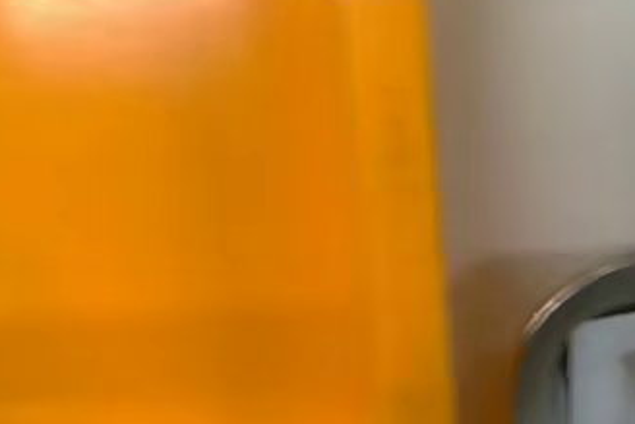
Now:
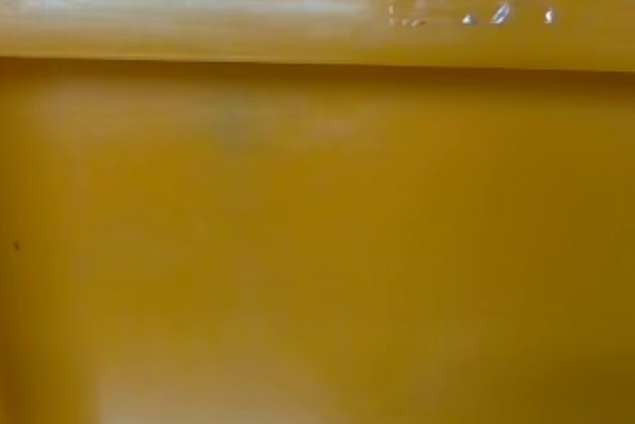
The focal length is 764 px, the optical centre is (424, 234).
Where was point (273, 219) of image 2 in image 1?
out of view
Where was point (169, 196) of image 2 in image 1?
out of view
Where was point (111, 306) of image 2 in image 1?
out of view
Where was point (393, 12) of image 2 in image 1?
out of view
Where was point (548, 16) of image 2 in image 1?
out of view
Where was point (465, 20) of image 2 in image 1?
out of view
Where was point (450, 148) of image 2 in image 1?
out of view
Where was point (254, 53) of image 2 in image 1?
out of view
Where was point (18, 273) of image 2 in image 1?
out of view
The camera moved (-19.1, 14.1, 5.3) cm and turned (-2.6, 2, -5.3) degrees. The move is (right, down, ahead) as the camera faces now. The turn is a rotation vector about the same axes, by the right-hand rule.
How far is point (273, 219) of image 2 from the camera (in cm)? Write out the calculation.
Same point in image 1: out of view, so can't triangulate
Depth by eye ~ 22.3 cm
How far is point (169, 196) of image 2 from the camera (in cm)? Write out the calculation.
Same point in image 1: out of view, so can't triangulate
Depth by eye ~ 22.0 cm
